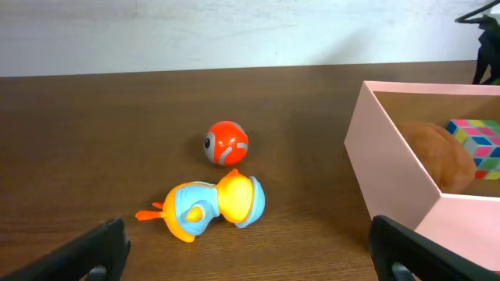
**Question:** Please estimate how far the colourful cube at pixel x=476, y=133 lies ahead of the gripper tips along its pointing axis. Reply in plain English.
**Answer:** The axial distance from the jaws to the colourful cube at pixel x=476, y=133 is 8.4 in.

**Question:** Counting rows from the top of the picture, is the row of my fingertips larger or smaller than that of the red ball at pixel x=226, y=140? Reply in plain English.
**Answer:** The row number is larger for the fingertips.

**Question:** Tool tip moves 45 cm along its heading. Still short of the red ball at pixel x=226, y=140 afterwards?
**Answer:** No

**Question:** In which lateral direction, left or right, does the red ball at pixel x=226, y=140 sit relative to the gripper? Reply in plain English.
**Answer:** To grasp the red ball at pixel x=226, y=140, the jaws have to slide left.

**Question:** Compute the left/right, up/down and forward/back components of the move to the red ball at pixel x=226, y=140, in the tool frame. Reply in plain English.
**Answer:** Measured from the fingertips in the gripper frame, the red ball at pixel x=226, y=140 lies 1.1 in left, 2.5 in down and 8.2 in forward.

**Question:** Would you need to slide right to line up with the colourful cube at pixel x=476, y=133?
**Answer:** Yes

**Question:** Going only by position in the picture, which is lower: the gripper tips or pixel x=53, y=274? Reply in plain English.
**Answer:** In the picture, pixel x=53, y=274 appears lower than the gripper tips.

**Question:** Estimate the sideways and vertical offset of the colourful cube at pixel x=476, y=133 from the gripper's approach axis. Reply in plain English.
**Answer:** To line the gripper up with the colourful cube at pixel x=476, y=133 in its own frame, it should move 11.0 in right and 2.2 in down.

